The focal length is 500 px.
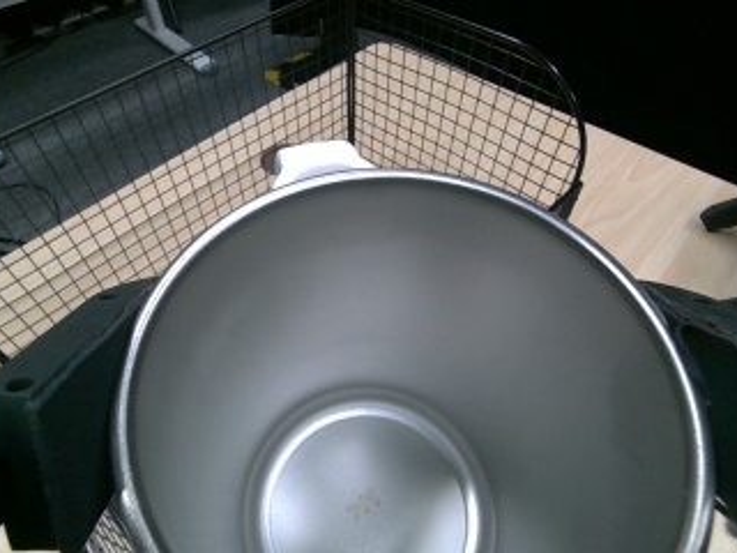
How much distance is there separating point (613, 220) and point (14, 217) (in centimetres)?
140.4

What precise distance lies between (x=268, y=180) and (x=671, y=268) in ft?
1.164

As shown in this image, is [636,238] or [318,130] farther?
[318,130]

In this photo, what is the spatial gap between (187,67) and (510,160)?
5.250ft

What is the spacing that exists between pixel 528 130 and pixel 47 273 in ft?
1.550

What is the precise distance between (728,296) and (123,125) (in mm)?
1620

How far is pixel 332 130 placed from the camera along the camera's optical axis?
1.640ft

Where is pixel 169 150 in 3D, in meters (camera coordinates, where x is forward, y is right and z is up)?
(1.459, -0.591, 0.372)

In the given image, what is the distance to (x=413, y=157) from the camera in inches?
19.33

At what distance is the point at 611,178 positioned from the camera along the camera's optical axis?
48.2 cm

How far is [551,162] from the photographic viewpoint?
499 mm

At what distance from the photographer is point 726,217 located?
42.3cm

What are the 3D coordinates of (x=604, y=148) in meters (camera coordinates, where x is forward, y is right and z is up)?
(0.511, 0.238, 0.129)

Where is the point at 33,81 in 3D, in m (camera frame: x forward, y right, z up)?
(1.677, -1.158, 0.673)

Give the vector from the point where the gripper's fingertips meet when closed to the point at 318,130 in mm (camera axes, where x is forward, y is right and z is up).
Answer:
(403, -58, 159)

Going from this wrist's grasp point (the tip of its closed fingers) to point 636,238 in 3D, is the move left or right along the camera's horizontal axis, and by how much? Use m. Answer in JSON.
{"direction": "right", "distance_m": 0.224}

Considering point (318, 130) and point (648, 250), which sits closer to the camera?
point (648, 250)

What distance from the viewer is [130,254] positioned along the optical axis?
1.316 feet

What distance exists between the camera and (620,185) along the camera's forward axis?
0.476m

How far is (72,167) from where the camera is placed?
140.6 centimetres

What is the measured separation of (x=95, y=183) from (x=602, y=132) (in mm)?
1313

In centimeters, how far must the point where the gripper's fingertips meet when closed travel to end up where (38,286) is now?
37.5

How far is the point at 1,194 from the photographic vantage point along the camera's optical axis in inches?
52.12
